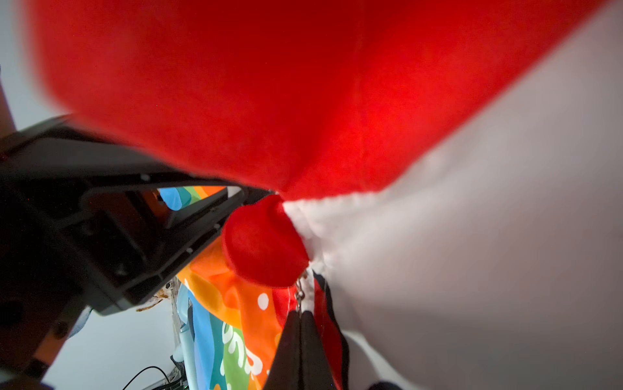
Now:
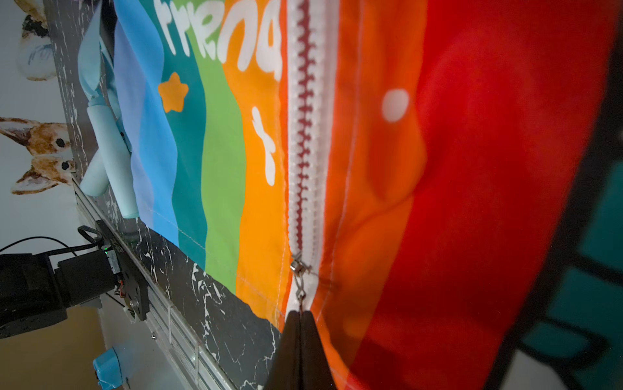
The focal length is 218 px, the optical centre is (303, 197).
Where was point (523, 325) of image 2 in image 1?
out of view
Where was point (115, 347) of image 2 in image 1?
out of view
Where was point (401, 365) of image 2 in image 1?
out of view
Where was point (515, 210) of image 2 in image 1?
out of view
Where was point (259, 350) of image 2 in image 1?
out of view
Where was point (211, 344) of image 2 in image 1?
out of view
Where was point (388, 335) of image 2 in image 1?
out of view
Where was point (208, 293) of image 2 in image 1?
out of view
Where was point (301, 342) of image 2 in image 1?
on the gripper
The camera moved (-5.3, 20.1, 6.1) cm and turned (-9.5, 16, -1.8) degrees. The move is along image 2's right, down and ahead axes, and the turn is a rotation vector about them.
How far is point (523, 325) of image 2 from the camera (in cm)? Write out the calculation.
Match in image 1: out of view, so can't triangulate
Depth by eye ~ 6.3 cm
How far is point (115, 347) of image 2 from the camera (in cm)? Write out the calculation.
Match in image 1: out of view, so can't triangulate
Depth by eye ~ 58.7 cm
